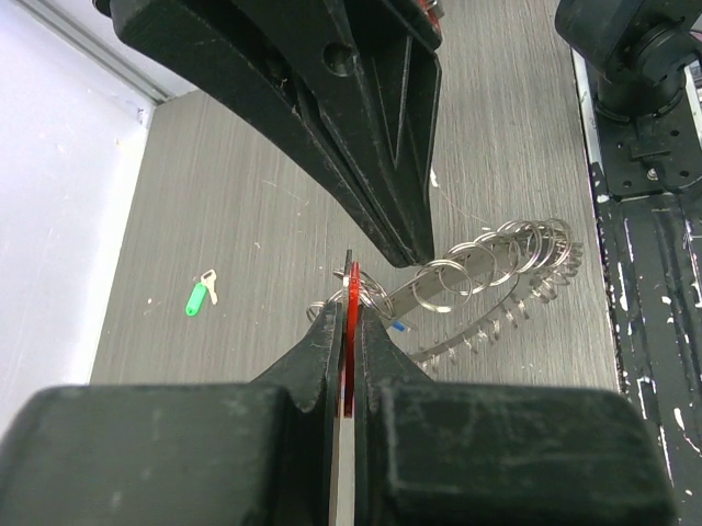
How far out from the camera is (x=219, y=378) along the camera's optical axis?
534mm

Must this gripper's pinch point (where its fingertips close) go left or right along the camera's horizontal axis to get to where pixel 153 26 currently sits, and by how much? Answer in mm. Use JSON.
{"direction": "left", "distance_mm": 48}

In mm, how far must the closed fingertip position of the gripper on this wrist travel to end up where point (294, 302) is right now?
372

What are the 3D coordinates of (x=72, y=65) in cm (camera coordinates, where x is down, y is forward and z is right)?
(-34.2, 72.6, -47.5)

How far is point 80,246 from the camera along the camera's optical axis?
700 millimetres

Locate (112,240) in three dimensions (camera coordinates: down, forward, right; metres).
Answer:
(-0.042, 0.730, -0.409)

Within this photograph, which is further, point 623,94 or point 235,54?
point 623,94

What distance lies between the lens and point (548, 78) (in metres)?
0.447

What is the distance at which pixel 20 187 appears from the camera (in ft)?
2.087

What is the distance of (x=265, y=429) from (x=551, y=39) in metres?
0.545

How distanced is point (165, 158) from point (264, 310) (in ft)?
1.292

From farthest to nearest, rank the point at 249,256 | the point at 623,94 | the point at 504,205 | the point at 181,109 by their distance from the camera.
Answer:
the point at 181,109
the point at 249,256
the point at 504,205
the point at 623,94

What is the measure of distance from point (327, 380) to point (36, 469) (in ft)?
0.179

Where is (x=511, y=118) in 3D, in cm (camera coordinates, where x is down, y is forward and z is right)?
(-15.5, 45.3, 17.0)

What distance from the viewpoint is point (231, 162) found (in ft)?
2.156

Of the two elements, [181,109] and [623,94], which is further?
[181,109]

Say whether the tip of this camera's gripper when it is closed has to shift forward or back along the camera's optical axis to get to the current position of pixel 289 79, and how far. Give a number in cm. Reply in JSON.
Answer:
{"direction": "back", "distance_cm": 2.2}

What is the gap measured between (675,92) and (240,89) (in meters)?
0.393

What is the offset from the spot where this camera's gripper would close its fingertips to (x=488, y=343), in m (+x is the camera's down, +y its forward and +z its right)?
(0.055, 0.243, 0.128)

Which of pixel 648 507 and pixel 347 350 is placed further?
pixel 347 350

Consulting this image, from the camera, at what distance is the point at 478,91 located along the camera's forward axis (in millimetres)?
484

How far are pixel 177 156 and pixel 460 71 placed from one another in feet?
1.597

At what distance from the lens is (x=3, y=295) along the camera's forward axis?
60.3 centimetres

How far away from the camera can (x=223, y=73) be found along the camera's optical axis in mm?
121

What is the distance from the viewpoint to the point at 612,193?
1.229 ft

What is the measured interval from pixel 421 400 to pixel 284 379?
0.173 ft

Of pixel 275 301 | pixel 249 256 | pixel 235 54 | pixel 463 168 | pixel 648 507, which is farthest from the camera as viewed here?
pixel 249 256
